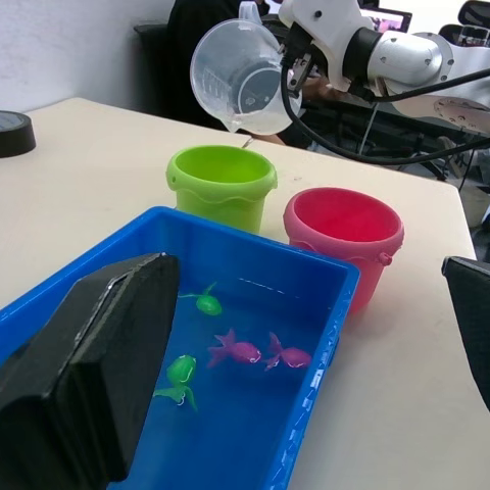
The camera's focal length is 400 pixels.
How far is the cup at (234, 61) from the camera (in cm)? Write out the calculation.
Actual size ≈ 10.1 cm
Edges: (228, 20), (245, 130)
Size in the image = sqrt((245 - 228)^2 + (130 - 20)^2) = 111 px
Depth = focal length * actual size / size in the image = 400 * 10.1 / 111 = 36.4 cm
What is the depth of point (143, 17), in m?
0.962
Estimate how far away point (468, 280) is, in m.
0.086
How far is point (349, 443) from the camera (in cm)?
25.2
